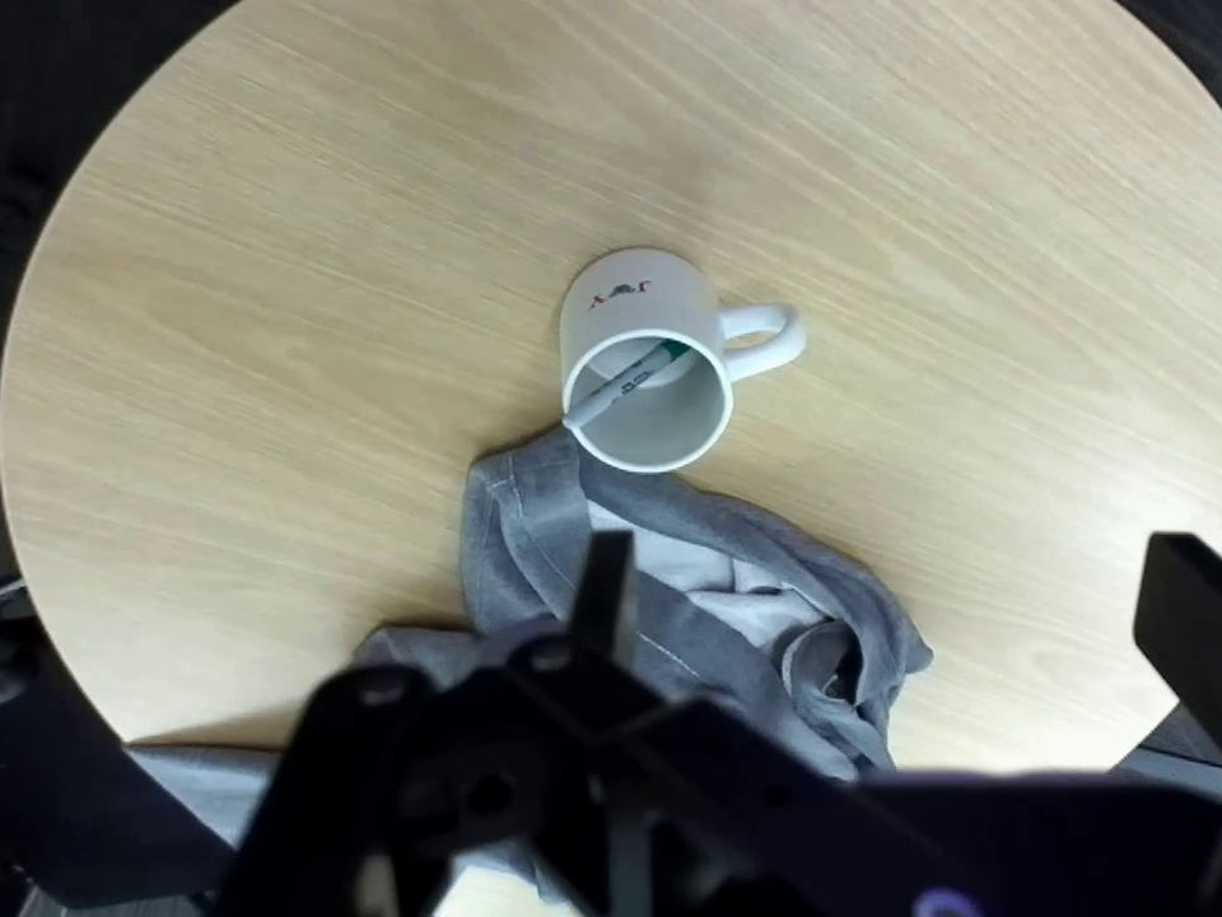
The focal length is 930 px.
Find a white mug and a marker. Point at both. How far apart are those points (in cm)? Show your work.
White mug: at (656, 313), depth ~ 48.6 cm
Marker: at (628, 385), depth ~ 51.1 cm
Offset in the image plane ~ 3.9 cm
Depth offset = 51.1 - 48.6 = 2.5 cm
Straight-line distance = sqrt(offset in the image plane**2 + depth offset**2) = sqrt(3.9**2 + 2.5**2) = 4.6 cm
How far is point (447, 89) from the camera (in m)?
0.498
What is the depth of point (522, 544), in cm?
62.1
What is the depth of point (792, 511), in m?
0.671
